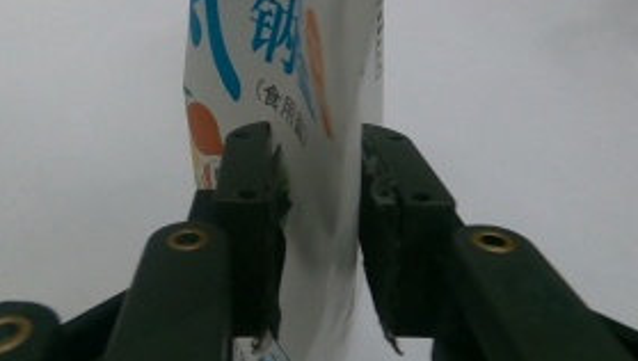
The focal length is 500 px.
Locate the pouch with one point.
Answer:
[289, 17]

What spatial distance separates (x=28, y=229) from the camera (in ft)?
0.568

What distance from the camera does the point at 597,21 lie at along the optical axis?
338mm

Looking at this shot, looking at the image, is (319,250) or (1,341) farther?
(319,250)

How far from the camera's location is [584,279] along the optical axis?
0.201 meters

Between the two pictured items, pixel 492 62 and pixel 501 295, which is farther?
pixel 492 62

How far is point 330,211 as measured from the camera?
0.284ft

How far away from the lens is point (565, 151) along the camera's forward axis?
0.249m

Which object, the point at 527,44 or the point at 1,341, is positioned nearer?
the point at 1,341

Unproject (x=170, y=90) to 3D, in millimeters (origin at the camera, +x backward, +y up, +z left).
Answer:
(-232, 43, 71)

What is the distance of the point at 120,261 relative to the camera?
6.74 inches

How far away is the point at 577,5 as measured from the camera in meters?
0.348

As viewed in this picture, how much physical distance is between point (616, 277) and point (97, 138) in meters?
0.220

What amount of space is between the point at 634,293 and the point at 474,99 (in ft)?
0.376

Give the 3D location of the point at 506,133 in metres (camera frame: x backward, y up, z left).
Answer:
(-0.251, 0.023, -0.091)

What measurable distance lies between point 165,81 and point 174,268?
18.8cm

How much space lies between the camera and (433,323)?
0.083 meters

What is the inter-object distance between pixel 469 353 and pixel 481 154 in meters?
0.179
